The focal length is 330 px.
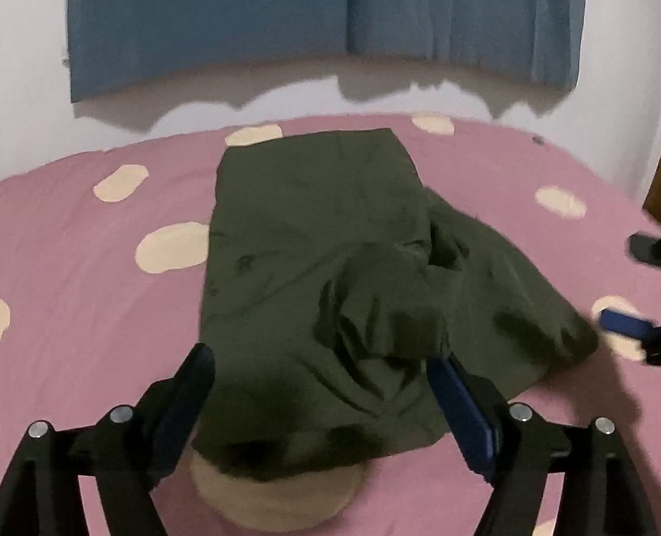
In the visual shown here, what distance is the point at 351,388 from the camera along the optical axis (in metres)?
0.18

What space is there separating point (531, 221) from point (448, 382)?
426 mm

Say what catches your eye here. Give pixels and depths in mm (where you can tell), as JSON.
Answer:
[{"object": "rumpled dark green garment", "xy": [344, 289]}, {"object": "pink cream-spotted sheet", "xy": [68, 278], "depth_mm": 299}]

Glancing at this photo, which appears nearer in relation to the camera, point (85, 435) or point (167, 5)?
point (85, 435)

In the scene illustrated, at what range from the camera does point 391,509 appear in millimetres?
159

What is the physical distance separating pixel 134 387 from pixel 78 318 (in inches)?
4.74

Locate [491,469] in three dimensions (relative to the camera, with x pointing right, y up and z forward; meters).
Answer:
(0.039, -0.048, 0.060)

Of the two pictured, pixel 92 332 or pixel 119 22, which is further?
pixel 119 22

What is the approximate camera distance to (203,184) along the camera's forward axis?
0.45 meters

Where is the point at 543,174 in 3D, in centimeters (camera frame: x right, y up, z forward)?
(42.6, 18.4, 53.1)

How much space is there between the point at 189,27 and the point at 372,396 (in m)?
0.74

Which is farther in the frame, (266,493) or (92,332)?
(92,332)

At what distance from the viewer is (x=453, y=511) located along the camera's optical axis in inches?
6.15

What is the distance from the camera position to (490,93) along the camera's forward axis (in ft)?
2.80

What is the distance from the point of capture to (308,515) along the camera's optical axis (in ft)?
0.51

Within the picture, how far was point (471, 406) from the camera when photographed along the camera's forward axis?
7.7cm

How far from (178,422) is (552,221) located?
528 mm

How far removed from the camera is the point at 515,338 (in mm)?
219
